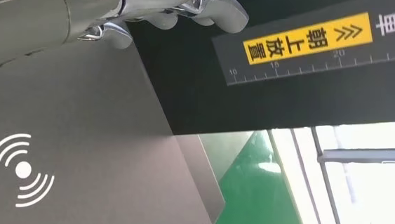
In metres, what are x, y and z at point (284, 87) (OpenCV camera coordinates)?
(0.063, -0.018, 0.228)

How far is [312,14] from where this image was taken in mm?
194

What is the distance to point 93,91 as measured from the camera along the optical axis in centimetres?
23.7

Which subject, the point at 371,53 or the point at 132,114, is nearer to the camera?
the point at 371,53

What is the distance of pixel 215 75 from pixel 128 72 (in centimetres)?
8.0

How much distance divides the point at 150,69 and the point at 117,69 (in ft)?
0.116

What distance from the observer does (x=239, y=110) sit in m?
0.258

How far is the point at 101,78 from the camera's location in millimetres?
244

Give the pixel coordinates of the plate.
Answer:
[81, 161]

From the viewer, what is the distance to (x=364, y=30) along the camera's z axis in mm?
185

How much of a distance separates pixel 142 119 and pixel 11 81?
0.399ft

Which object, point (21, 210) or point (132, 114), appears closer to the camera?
point (21, 210)

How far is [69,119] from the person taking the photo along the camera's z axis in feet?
0.712

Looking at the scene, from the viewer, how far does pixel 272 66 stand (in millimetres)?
224

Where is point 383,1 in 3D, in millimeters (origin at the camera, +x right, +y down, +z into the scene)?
(102, -61, 174)

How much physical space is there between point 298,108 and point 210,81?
0.072 m

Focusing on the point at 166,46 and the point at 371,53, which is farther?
the point at 166,46

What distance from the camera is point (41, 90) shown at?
7.87 inches
